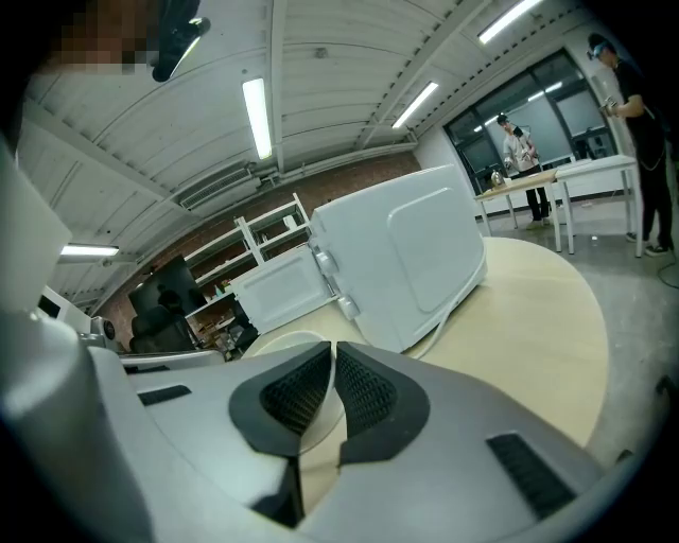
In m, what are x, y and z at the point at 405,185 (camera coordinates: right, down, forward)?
(0.099, -0.120, 0.212)

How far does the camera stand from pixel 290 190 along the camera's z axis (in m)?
3.14

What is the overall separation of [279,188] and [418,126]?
399.4 centimetres

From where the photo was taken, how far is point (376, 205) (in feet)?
0.66

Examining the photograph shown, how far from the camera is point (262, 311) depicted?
58.8 cm

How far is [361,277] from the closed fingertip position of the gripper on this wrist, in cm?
10.4

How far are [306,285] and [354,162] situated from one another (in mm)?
3926

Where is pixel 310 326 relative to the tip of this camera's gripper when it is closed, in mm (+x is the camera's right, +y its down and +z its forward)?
(-87, 146, 404)

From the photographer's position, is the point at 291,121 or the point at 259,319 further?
the point at 291,121

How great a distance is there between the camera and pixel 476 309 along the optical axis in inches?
9.22

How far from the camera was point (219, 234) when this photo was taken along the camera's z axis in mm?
2769

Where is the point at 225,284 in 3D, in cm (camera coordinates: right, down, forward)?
(-188.7, 30.6, 234.9)

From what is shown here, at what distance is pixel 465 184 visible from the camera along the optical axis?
3.21 meters

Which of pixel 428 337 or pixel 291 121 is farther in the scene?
pixel 291 121

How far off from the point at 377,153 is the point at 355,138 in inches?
27.33

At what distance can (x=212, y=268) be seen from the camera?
2661 millimetres

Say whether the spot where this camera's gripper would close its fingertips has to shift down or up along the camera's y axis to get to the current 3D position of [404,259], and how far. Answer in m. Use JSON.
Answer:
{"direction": "up", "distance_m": 0.063}

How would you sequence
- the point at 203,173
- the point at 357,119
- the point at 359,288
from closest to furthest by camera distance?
the point at 359,288
the point at 203,173
the point at 357,119

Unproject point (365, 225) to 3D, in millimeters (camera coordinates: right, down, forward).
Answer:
(34, -52, 197)

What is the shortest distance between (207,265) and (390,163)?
16.257 ft

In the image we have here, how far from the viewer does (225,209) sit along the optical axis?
2685 millimetres

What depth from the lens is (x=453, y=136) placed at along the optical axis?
2.89 metres

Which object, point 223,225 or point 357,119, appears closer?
point 357,119

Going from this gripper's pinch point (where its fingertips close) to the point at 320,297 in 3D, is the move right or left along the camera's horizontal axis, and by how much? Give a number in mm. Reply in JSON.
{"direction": "left", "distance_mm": 62}

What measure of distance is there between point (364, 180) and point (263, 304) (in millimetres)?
3829

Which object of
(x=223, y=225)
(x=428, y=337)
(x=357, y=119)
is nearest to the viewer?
(x=428, y=337)

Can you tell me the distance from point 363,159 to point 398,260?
14.078ft
